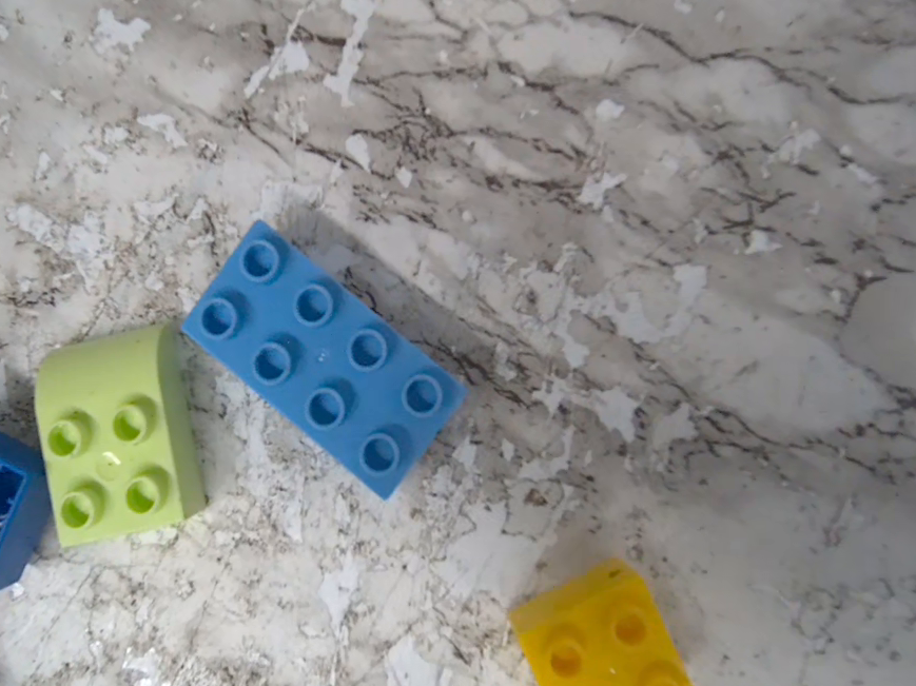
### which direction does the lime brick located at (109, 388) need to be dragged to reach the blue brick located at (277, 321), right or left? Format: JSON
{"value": "right"}

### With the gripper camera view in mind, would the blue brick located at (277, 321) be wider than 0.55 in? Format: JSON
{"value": true}

